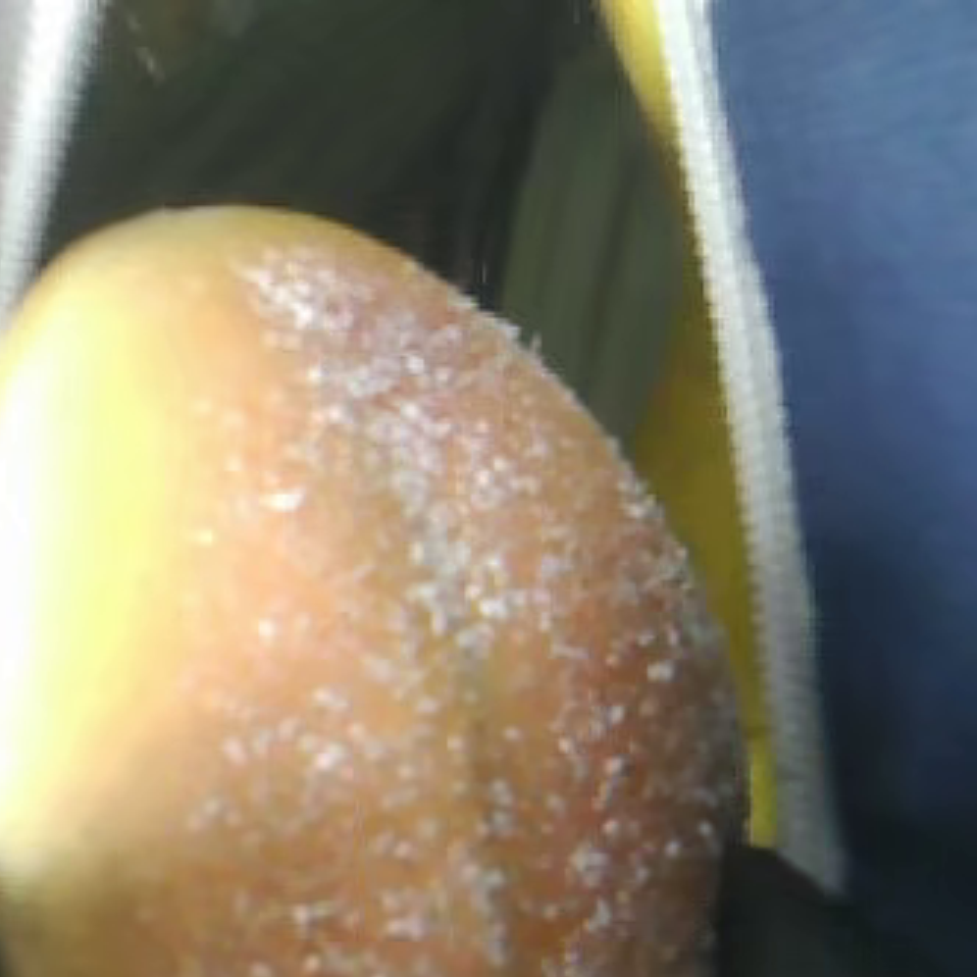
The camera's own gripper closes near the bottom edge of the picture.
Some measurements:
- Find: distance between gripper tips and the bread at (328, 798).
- 30 millimetres
